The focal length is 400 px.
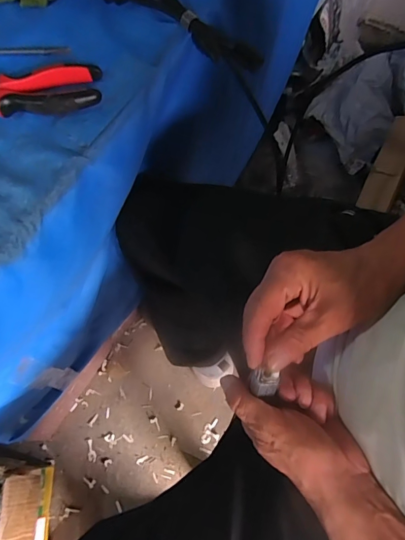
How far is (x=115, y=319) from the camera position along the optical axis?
766 millimetres

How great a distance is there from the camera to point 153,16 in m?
0.43

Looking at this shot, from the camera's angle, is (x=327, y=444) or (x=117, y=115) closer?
(x=327, y=444)

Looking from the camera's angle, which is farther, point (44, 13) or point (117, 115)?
point (44, 13)

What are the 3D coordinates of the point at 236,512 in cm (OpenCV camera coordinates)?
(3.0, 21.8, 36.3)

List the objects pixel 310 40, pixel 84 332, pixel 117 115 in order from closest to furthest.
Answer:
1. pixel 117 115
2. pixel 84 332
3. pixel 310 40

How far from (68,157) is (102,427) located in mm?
693

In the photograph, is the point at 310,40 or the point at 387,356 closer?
the point at 387,356

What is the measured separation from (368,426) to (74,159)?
1.090ft

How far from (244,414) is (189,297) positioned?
34.6cm

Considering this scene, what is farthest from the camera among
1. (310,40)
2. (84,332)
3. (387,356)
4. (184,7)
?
(310,40)

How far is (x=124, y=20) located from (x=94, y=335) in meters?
0.51

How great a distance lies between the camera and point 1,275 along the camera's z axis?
13.74 inches

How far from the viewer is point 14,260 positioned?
0.35 meters

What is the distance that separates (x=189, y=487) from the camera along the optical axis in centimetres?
39.1

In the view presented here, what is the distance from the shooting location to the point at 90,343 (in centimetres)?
73.3

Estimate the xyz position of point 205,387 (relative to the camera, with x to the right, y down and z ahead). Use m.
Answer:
(0.006, 0.265, 0.901)

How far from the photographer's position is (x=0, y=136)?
15.11 inches

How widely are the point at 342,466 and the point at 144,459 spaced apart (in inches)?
26.23

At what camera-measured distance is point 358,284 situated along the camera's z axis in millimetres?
291

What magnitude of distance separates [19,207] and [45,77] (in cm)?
13.9

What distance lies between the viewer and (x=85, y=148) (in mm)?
376

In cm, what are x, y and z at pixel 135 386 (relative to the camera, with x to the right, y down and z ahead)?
(-15.4, 26.5, 91.2)
